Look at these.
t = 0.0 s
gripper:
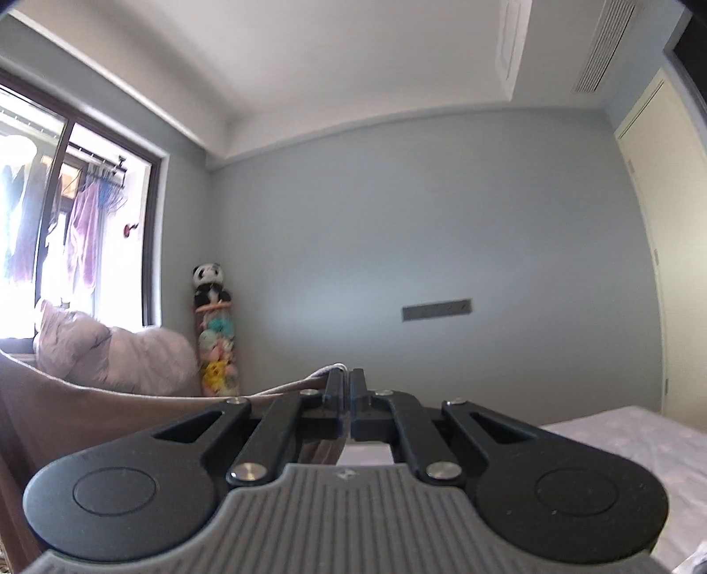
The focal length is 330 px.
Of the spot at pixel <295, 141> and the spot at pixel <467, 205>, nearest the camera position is the spot at pixel <467, 205>.
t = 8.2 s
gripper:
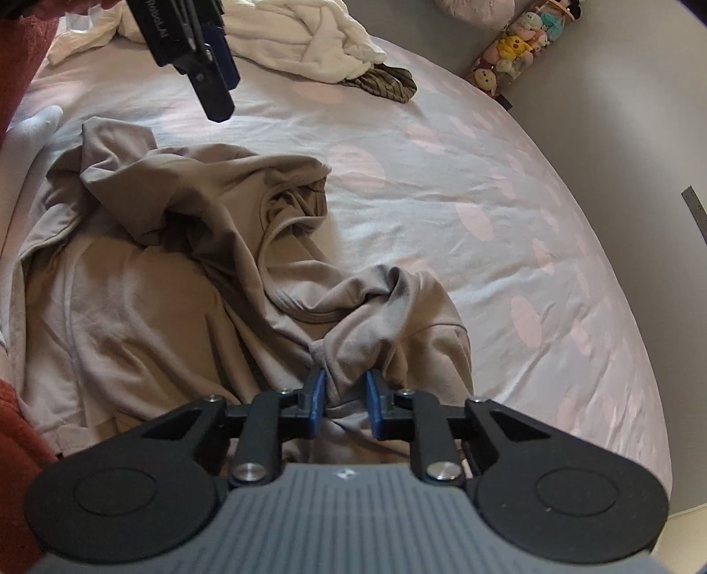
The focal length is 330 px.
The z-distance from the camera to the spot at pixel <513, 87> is 1.6m.
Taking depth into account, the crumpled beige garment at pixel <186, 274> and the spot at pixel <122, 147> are 0.1m apart.
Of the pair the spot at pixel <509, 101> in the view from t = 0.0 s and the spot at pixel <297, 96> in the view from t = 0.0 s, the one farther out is the spot at pixel <297, 96> in the view from t = 0.0 s.
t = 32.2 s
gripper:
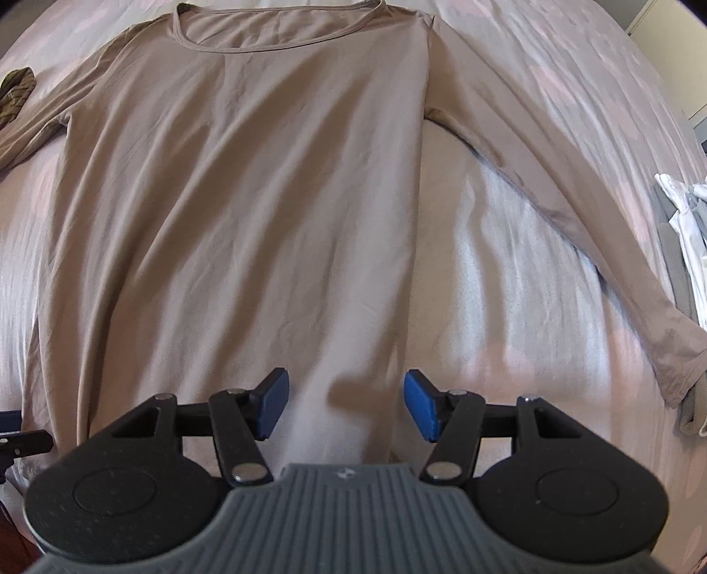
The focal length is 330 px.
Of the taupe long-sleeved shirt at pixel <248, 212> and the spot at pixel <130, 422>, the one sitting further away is the taupe long-sleeved shirt at pixel <248, 212>.
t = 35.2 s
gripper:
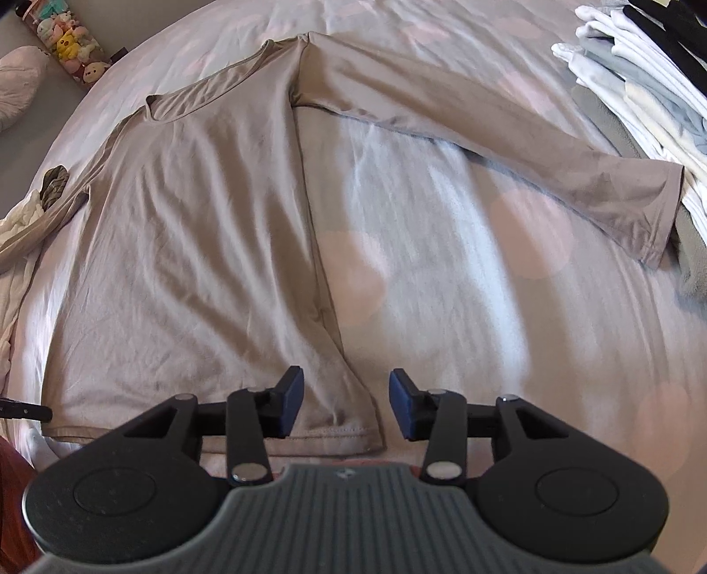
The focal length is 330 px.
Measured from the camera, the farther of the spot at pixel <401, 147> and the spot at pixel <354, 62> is the spot at pixel <354, 62>.
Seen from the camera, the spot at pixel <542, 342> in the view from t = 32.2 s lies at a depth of 0.2m.
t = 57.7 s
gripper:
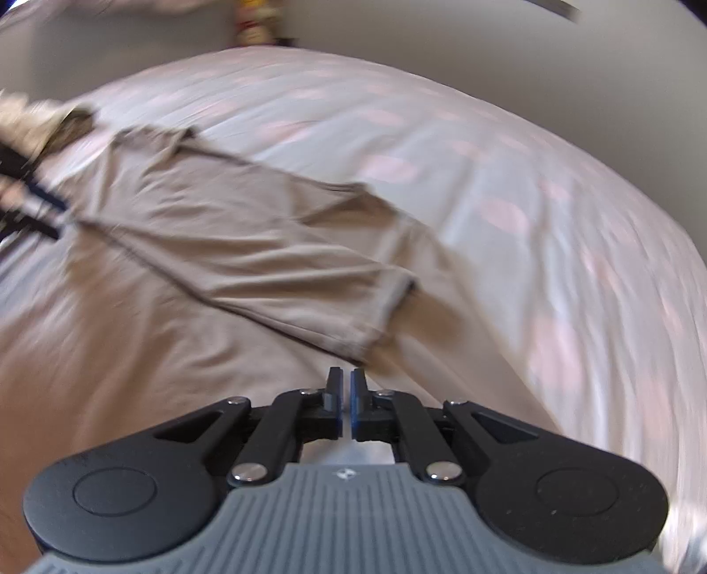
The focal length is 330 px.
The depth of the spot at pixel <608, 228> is 0.4m.
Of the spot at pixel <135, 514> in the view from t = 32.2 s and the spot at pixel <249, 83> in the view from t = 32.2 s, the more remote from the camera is the spot at pixel <249, 83> in the view from t = 32.2 s.
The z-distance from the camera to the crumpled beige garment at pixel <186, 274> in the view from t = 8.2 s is 0.2m.
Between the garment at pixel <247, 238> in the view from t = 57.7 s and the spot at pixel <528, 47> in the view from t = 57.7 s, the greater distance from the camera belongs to the spot at pixel <528, 47> in the view from t = 57.7 s.
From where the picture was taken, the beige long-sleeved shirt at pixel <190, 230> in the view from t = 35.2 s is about 0.3m away.
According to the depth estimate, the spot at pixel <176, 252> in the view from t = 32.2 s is 0.2m from the camera.
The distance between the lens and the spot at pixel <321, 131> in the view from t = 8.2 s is 0.3m.
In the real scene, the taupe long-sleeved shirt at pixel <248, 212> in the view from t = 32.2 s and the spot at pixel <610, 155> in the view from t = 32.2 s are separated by 0.4m, point to point.
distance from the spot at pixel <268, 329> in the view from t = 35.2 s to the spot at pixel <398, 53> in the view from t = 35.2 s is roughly 0.4m
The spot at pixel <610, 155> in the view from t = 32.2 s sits 0.3m from the camera.
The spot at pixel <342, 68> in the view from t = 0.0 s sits 2.0m from the camera.
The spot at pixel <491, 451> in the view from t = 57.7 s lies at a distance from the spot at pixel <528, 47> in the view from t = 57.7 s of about 1.8m.
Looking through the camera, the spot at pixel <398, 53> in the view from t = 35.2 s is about 0.3m away.
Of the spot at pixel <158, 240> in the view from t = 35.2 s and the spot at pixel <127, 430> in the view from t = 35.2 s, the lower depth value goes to the spot at pixel <127, 430> in the view from t = 35.2 s.
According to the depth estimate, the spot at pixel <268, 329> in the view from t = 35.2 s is 0.2m from the camera.
